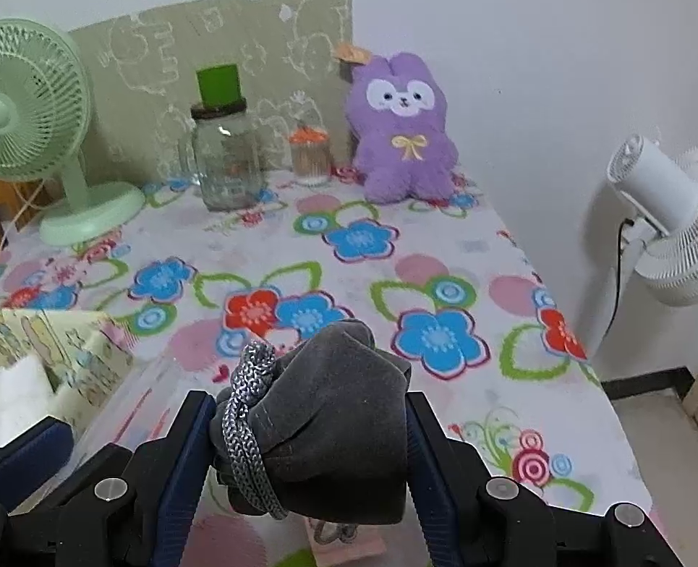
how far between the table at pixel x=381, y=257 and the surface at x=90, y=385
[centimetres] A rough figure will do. My estimate is 32 cm.
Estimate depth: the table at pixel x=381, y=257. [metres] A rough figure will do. Maybe 0.46 m.
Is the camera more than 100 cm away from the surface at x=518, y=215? no
